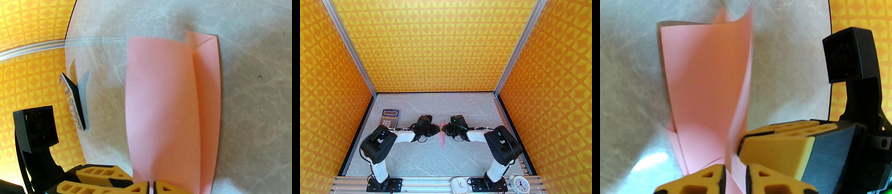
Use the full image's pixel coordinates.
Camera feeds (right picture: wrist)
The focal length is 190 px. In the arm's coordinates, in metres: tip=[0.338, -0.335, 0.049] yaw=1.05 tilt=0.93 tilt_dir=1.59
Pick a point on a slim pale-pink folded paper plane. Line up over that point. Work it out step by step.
Slim pale-pink folded paper plane: at (704, 81)
Going straight down, the gripper lands at: (678, 143)
Gap right in the image ≈ 0.022 m
Gap up in the image ≈ 0.039 m
Image right, in the arm's axes = (cos(yaw), sin(yaw)) = (cos(1.05), sin(1.05)) = (0.498, 0.867)
Image up, in the arm's axes = (-sin(yaw), cos(yaw)) = (-0.867, 0.498)
Move = gap right · image right + gap up · image up = 0.022 · (0.498, 0.867) + 0.039 · (-0.867, 0.498) = (-0.023, 0.038) m
New position = tip + move = (0.338, -0.335) + (-0.023, 0.038) = (0.315, -0.297) m
Distance to move = √((-0.023)² + 0.038²) = 0.044 m
Lined up already (within 0.02 m)? 0.044 ≥ 0.02, so no
